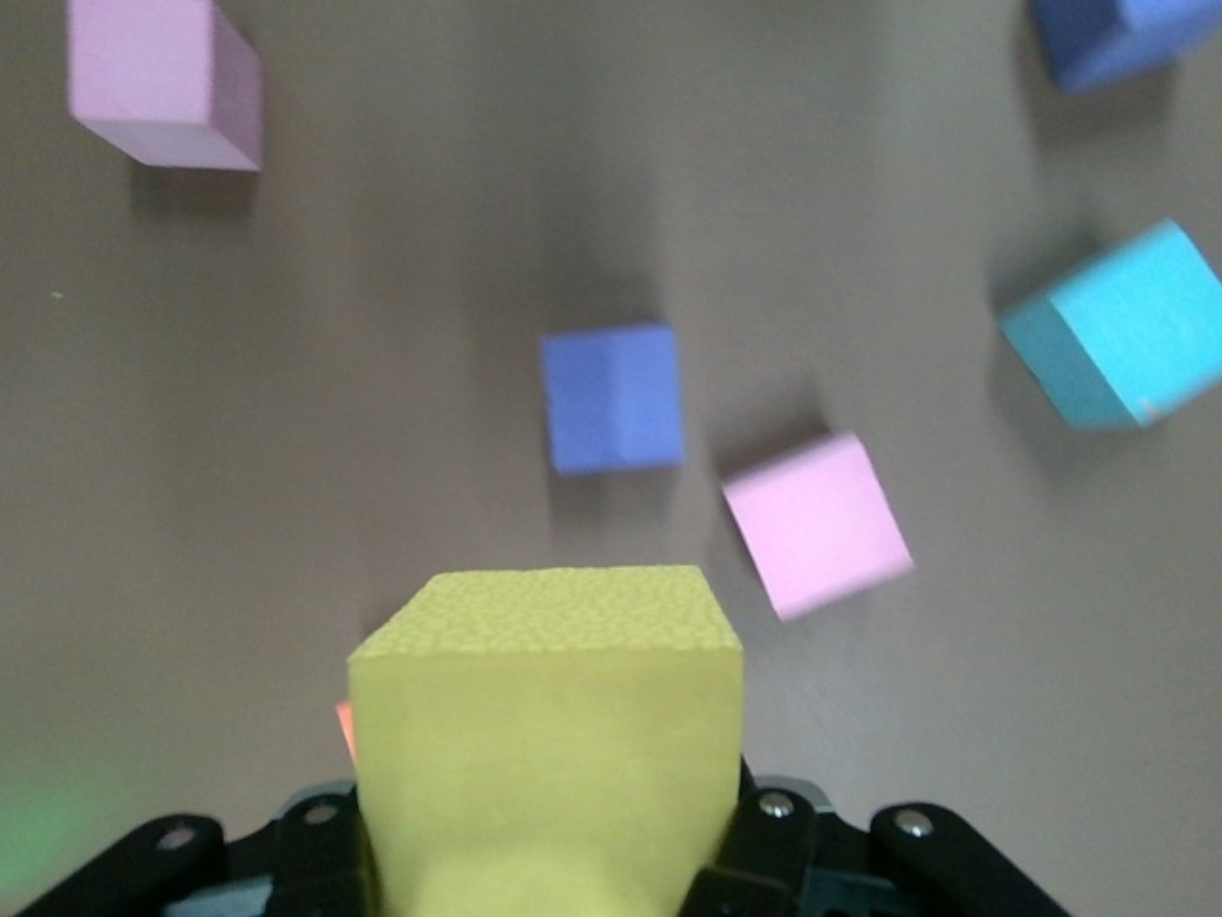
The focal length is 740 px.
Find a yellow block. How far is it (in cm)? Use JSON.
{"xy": [548, 715], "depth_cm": 11.2}
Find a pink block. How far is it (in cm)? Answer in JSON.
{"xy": [163, 75], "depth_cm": 34.4}
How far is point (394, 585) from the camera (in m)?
0.402
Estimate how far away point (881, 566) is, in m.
0.320
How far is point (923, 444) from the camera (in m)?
0.373
